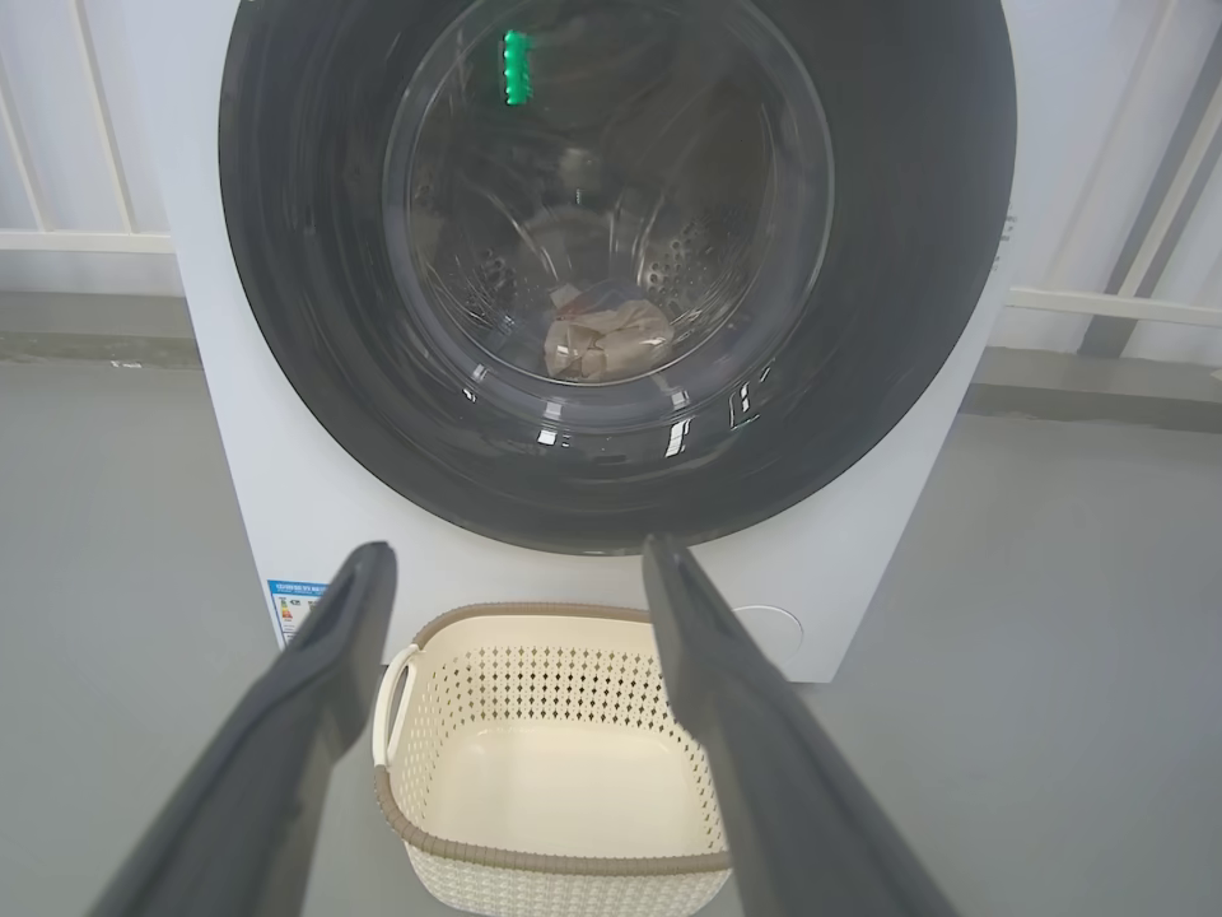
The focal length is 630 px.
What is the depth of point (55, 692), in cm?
61.2
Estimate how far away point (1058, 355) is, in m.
1.349
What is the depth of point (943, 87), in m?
0.324
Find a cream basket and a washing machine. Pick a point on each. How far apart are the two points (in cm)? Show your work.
Cream basket: at (540, 766), depth ≈ 57.0 cm
Washing machine: at (766, 227), depth ≈ 41.8 cm
Difference across the image ≈ 46.6 cm
Depth difference = 57.0 - 41.8 = 15.2 cm
Total distance = √(difference across the image² + depth difference²) = √(46.6² + 15.2²) = 49.0 cm
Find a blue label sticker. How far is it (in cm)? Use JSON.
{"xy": [290, 596], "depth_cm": 58.7}
